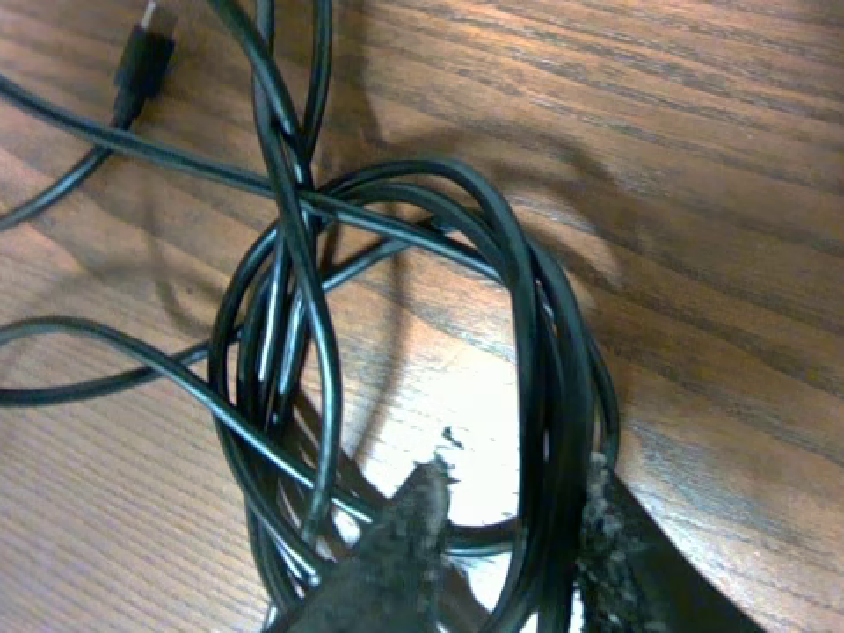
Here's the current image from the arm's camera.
[request] Which side of the fingers is the plug at (x=146, y=64) on, and how far over?
A) right by 10 cm
B) left by 10 cm
[reply] B)
[request] Would the plug at (x=146, y=64) remain out ahead of the end effector after it moves 7.9 cm forward?
A) Yes
B) No
[reply] A)
[request] tell me up or down in the wrist image to point at the plug at (x=146, y=64)
A) down
B) up
[reply] B)
